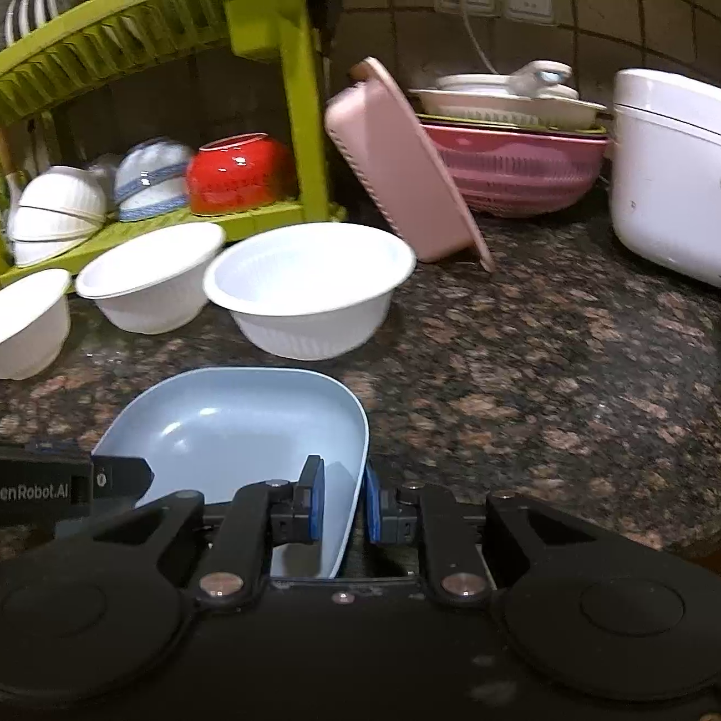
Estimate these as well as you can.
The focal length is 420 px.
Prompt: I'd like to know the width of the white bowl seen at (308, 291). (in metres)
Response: 0.100

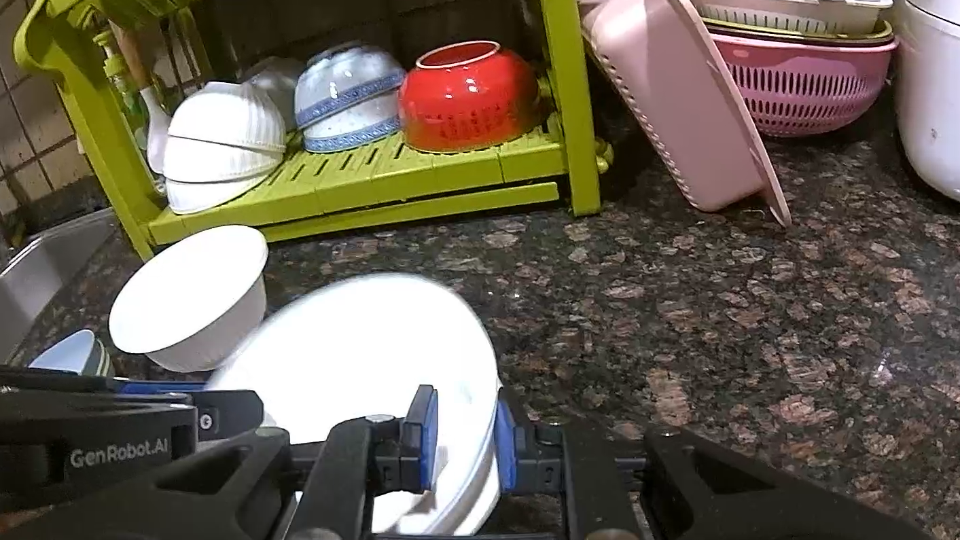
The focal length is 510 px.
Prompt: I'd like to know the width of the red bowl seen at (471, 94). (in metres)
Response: 0.107

